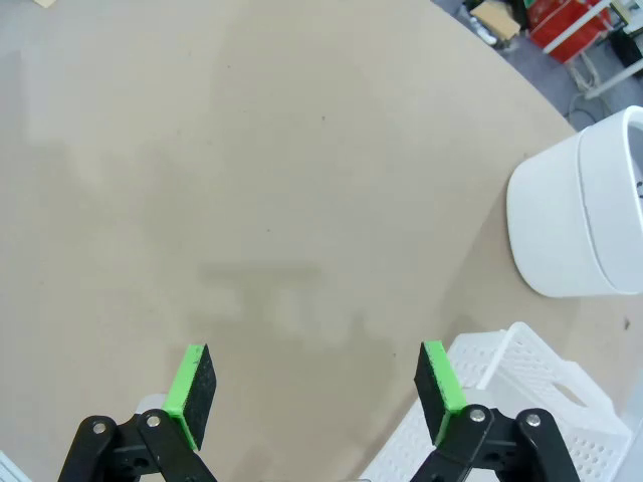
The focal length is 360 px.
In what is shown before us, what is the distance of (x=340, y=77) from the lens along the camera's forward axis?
0.277 meters

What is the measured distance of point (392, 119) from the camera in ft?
0.921

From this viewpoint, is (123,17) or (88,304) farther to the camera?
(123,17)

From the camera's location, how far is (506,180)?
29.6 cm

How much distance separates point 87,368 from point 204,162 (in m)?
0.171

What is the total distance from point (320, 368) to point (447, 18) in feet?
1.169

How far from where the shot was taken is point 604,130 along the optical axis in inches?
7.23

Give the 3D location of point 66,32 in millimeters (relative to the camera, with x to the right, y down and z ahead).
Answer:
(-239, -203, 235)

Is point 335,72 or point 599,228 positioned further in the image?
point 335,72

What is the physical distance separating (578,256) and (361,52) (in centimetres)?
24.0

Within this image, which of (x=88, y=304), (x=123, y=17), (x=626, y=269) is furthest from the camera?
(x=123, y=17)

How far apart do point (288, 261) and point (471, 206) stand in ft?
0.513

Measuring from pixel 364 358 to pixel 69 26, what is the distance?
0.394 meters

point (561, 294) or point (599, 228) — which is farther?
point (561, 294)

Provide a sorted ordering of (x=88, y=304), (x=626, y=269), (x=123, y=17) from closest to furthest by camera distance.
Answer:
(x=626, y=269)
(x=88, y=304)
(x=123, y=17)

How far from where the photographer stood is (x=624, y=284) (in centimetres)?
19.1

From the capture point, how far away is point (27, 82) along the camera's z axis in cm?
22.3

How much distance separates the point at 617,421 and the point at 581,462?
6.7 centimetres

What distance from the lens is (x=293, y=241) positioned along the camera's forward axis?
0.252 m

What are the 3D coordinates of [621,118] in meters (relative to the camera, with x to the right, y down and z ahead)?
(0.192, -0.085, 0.167)

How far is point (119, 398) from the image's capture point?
0.701ft

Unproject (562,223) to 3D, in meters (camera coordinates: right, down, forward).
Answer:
(0.171, -0.019, 0.222)

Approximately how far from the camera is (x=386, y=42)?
292mm
